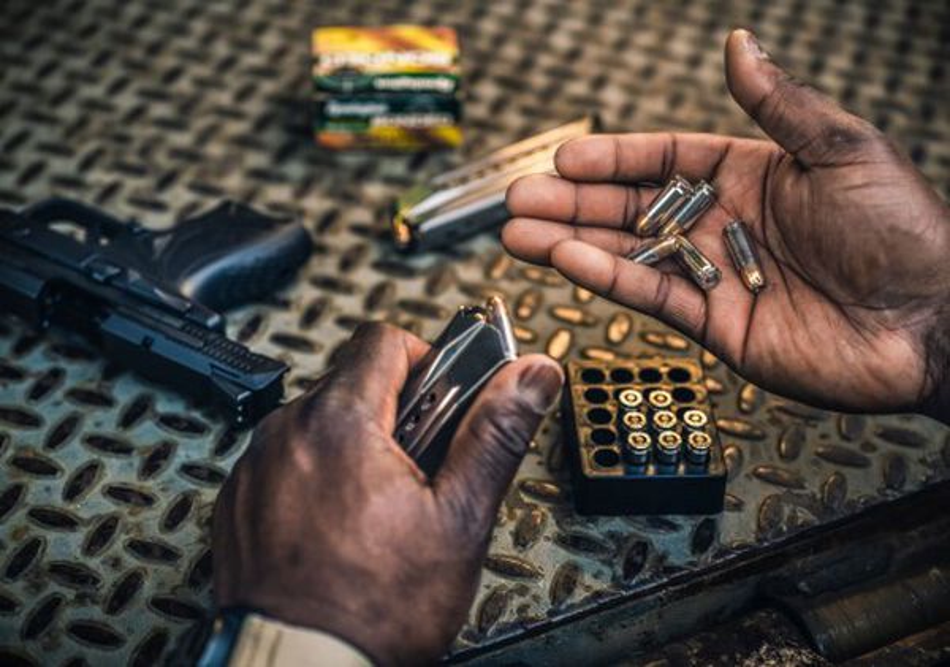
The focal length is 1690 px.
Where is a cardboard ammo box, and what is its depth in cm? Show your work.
Location: (387, 87)
Edges: (314, 81), (458, 94)
Apparent size = sqrt((458 - 314)^2 + (94 - 81)^2) = 145 px
Physical size: about 7.1 cm
Distance from the camera = focal length * physical size / apparent size = 1690 * 7.1 / 145 = 82.8 cm
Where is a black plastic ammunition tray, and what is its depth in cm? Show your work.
Location: (642, 438)
Edges: (573, 362), (708, 512)
Apparent size = sqrt((708 - 573)^2 + (512 - 362)^2) = 202 px
Physical size: about 8.1 cm
Distance from the camera = focal length * physical size / apparent size = 1690 * 8.1 / 202 = 67.8 cm
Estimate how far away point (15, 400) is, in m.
0.73
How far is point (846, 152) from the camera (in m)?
0.69
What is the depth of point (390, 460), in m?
0.61
